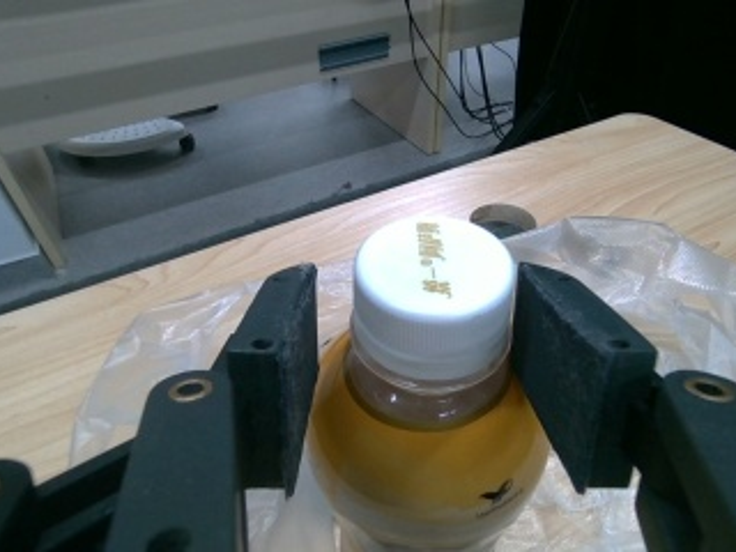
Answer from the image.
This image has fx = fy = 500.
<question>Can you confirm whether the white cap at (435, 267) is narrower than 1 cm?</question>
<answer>No.</answer>
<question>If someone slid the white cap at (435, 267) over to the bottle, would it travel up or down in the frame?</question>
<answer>Down.</answer>
